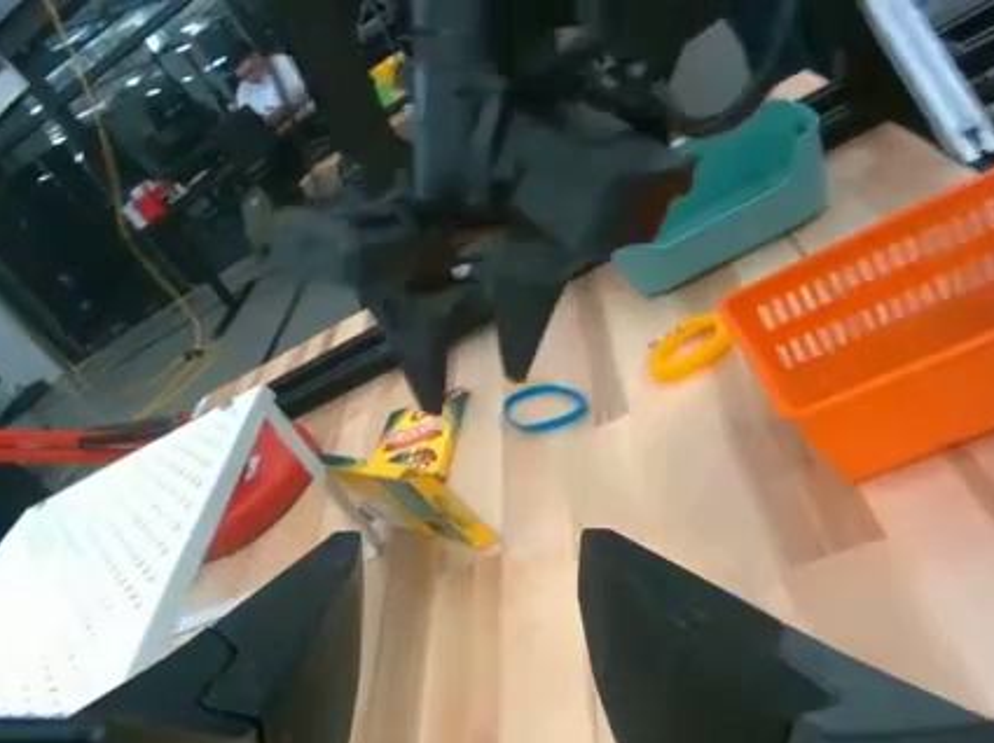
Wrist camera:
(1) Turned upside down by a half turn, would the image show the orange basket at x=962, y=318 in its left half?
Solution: yes
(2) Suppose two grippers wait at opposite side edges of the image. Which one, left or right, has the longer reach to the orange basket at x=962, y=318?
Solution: left
